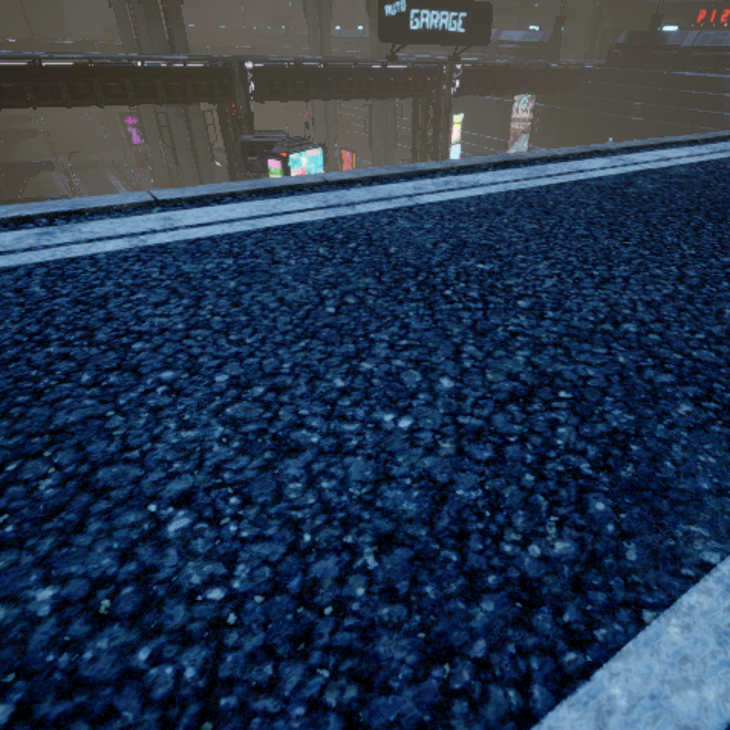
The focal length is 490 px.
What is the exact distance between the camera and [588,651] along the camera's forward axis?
32.9 inches

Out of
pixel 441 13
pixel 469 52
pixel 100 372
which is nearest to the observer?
pixel 100 372

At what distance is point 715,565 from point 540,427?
1.81 feet

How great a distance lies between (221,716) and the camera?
789 millimetres

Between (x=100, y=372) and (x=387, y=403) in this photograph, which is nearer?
(x=387, y=403)

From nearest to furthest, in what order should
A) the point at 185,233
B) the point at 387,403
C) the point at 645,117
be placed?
the point at 387,403
the point at 185,233
the point at 645,117

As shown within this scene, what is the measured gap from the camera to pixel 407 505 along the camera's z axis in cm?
116

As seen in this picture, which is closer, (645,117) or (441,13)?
(441,13)

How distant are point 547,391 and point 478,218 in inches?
77.5

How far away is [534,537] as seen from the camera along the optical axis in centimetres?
106

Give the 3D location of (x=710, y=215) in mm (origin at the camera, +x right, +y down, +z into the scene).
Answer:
(2413, -1039, 3289)

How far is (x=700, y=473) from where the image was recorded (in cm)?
121

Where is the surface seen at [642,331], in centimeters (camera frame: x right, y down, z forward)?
(112, -13, 189)

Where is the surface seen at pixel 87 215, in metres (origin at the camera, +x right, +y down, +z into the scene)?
(-1.70, -0.92, 3.34)

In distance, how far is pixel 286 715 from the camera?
2.57ft

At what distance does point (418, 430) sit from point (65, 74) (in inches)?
1143

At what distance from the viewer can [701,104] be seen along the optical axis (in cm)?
3120

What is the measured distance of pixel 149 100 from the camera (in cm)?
2623

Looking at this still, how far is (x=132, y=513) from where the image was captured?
1.18 metres

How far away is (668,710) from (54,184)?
221 ft

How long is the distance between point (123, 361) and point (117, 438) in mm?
432

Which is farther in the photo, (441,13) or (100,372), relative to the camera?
(441,13)

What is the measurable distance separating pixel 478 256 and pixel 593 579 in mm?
1955
